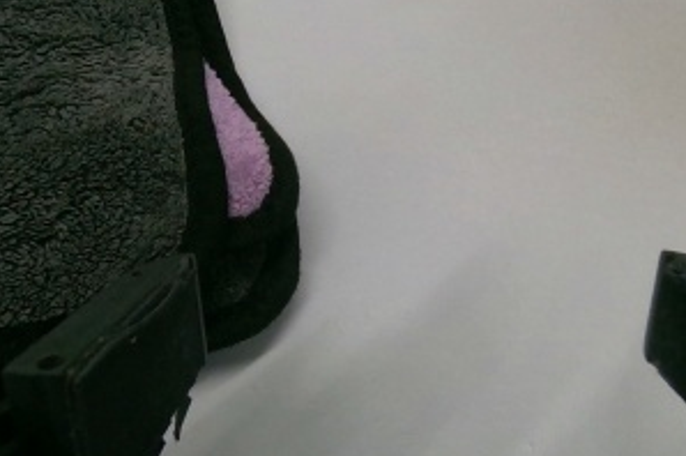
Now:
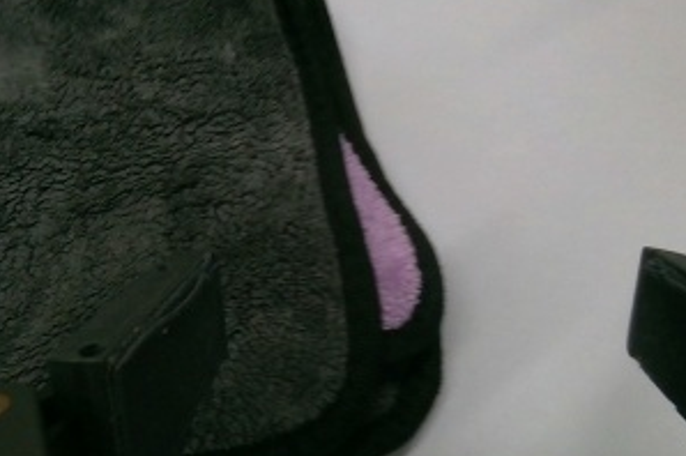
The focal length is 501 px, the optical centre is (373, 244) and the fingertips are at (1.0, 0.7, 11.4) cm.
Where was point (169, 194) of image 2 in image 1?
[8, 101]
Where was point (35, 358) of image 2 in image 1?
out of view
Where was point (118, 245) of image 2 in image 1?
out of view
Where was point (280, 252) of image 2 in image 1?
[122, 141]
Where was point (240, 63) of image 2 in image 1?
out of view
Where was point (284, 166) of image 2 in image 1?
[139, 79]
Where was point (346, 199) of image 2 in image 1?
[202, 107]
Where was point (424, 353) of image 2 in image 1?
[278, 240]
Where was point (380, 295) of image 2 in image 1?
[230, 186]
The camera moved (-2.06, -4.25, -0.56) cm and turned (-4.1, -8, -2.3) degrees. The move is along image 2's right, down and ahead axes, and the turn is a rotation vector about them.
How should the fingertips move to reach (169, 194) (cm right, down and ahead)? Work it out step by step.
In image 1: (8, 101)
Lens distortion: small
Corrected for the turn = (8, 101) rotated by (4.1, 8, 2.3) degrees = (105, 63)
Shift in y = 63 - 194 = -131 px
Pixels from centre = 63 - 244 = -181 px
Depth = (focal length * move down - pixels from centre * move ahead) / shift = (501 * (-4.25) - (-181) * (-0.56)) / (-131) = (-2129.25 - 101.36) / (-131) = -2230.61 / (-131) = 17.0 cm
Right of the camera = (x - centre x) * depth / focal length = (169 - 373) * 17.0 / 501 = -6.9 cm
Down from the camera = (y - centre y) * depth / focal length = (194 - 244) * 17.0 / 501 = -1.7 cm
Offset = (right, down, depth) - fingertips = (-6.9, -1.7, 17.0) - (1.0, 0.7, 11.4) = (-7.9, -2.4, 5.6) cm
Between the fingers? no
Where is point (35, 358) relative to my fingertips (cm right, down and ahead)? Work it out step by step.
In image 1: out of view, so can't triangulate
Estimated depth: about 13.1 cm
Right of the camera = (x - centre x) * depth / focal length = (35 - 373) * 13.1 / 501 = -8.8 cm
Down from the camera = (y - centre y) * depth / focal length = (358 - 244) * 13.1 / 501 = 3.0 cm
Offset = (right, down, depth) - fingertips = (-8.8, 3.0, 13.1) - (1.0, 0.7, 11.4) = (-9.8, 2.3, 1.7) cm
Between the fingers? no
